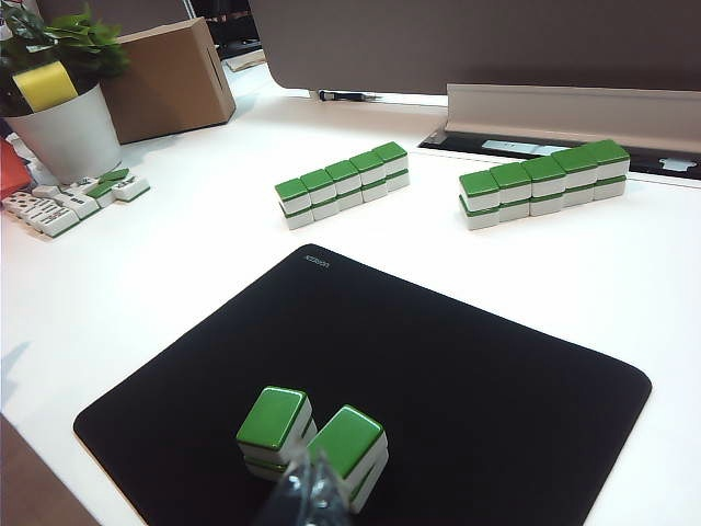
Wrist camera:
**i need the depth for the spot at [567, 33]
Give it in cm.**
62.3 cm

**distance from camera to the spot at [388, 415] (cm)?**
36.5 cm

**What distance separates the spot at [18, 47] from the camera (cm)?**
75.5 cm

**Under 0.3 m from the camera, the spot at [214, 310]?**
no

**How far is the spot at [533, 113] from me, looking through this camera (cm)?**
67.5 cm

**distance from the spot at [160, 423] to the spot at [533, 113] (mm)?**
584 mm

